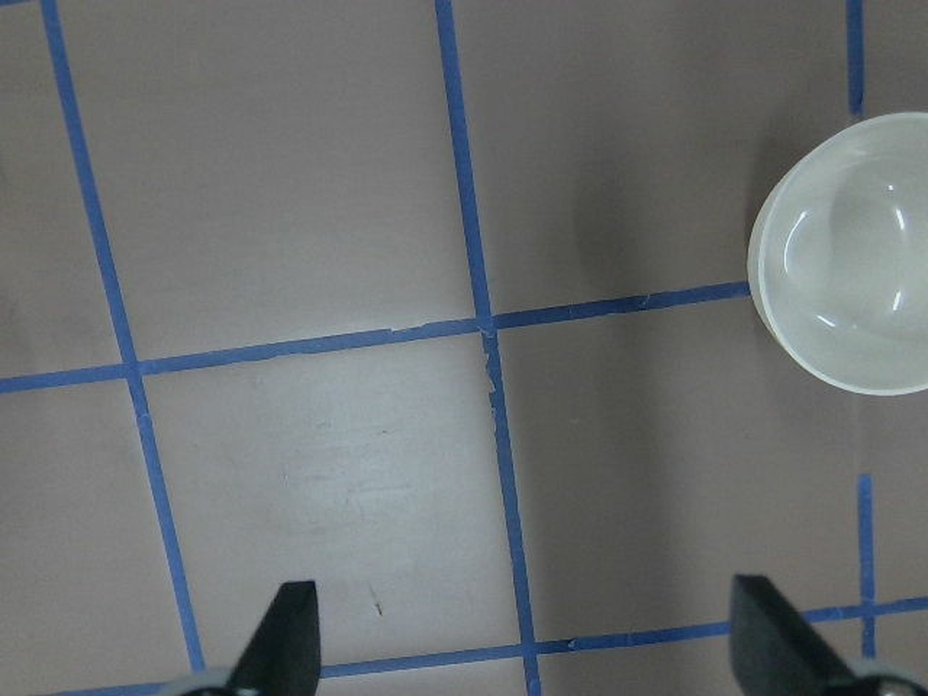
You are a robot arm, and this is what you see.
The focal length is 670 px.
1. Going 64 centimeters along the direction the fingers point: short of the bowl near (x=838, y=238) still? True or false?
False.
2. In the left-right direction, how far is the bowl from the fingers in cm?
With respect to the gripper tips, the lateral displacement of the bowl is 22.1 centimeters to the right.
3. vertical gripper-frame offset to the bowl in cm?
In tool coordinates, the vertical delta from the gripper's pointing axis to the bowl is 9.8 centimeters up.
